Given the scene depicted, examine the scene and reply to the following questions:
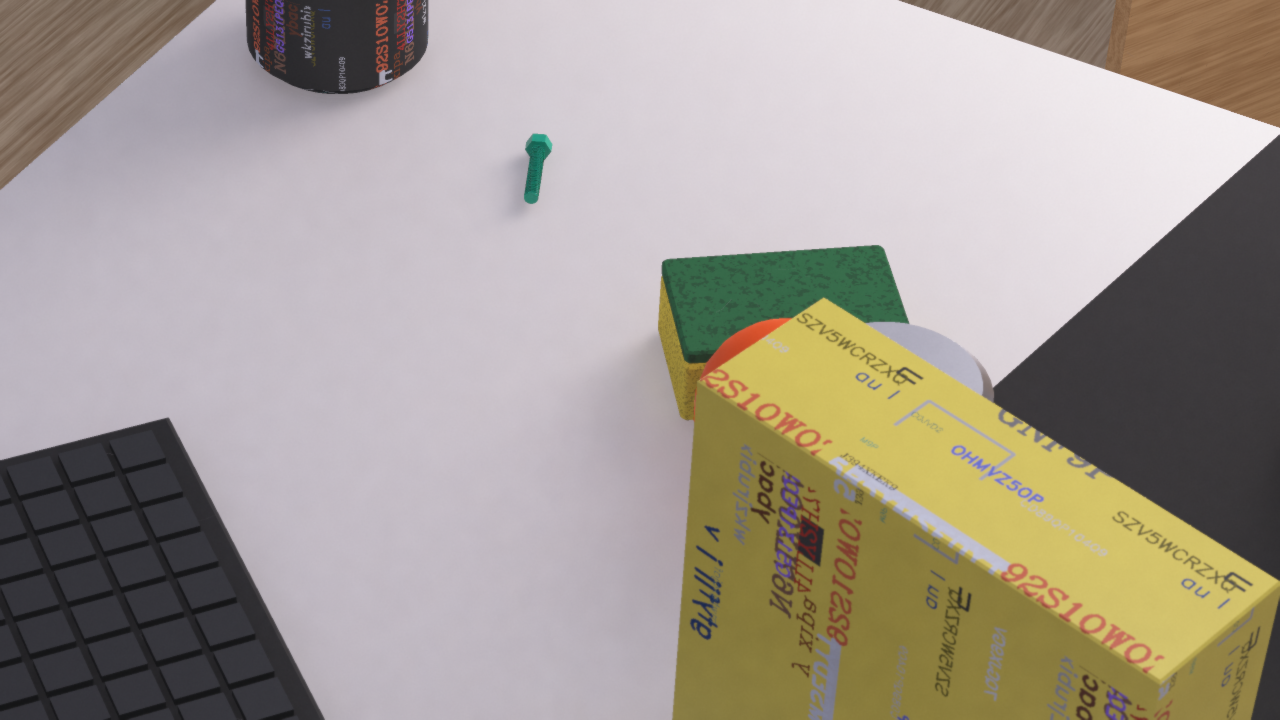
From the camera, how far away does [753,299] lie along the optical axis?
1.281m

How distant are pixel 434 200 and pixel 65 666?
302 mm

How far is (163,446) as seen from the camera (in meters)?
1.236

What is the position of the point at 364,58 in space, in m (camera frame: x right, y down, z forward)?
(-0.113, -0.124, 1.409)

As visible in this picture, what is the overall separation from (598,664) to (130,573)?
0.164 meters

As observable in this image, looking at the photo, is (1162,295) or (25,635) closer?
(25,635)

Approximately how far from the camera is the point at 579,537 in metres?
1.230

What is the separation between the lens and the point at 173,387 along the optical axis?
128.1cm

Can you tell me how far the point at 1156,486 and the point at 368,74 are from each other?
1.233 feet

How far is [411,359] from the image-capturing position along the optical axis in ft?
4.264

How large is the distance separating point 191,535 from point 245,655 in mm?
62

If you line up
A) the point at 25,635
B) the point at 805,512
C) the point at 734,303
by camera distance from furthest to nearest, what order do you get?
the point at 734,303 → the point at 25,635 → the point at 805,512

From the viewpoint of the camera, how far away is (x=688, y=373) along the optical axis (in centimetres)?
126.3

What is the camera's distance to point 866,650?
3.229ft

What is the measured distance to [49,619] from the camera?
3.816 ft

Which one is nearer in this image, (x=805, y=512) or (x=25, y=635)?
(x=805, y=512)

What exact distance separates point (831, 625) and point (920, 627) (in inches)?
1.49

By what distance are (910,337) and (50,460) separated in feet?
1.037

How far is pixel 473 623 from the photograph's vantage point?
47.03 inches

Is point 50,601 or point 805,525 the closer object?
point 805,525

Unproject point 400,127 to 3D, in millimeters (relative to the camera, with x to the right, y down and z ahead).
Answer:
(-98, -96, 1410)

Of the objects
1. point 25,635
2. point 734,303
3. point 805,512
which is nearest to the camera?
point 805,512

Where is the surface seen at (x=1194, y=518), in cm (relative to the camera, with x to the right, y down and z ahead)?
(20.2, 5.8, 125.2)
